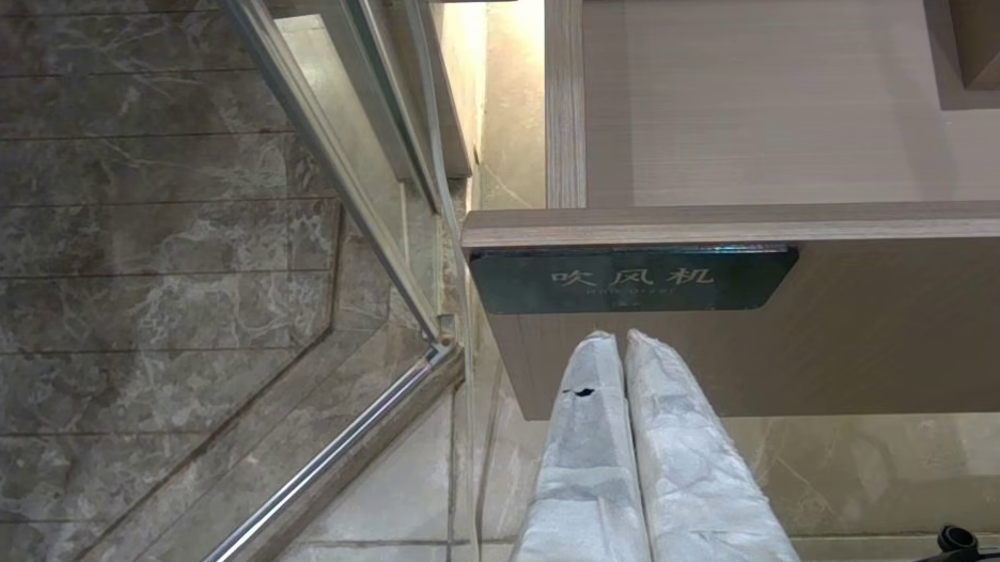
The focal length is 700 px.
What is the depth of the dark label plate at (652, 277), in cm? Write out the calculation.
Actual size ≈ 9.7 cm
Endpoints: (476, 282), (784, 275)
Apparent size = sqrt((784 - 476)^2 + (282 - 275)^2) = 308 px
Depth = focal length * actual size / apparent size = 700 * 9.7 / 308 = 22.0 cm
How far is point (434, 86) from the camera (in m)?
0.51
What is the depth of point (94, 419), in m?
0.59
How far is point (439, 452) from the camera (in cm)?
60.5
